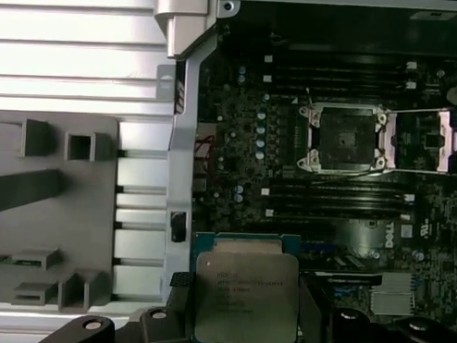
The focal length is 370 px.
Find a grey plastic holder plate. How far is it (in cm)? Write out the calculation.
Pixel: (42, 251)
Edges: (16, 303), (24, 111)
Size in pixels = sqrt((24 - 16)^2 + (303 - 111)^2) = 192 px
Real size: about 20.2 cm
Distance = focal length * real size / size in pixels = 370 * 20.2 / 192 = 38.9 cm
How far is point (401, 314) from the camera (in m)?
0.383
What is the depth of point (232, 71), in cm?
38.7
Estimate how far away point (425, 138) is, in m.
0.388
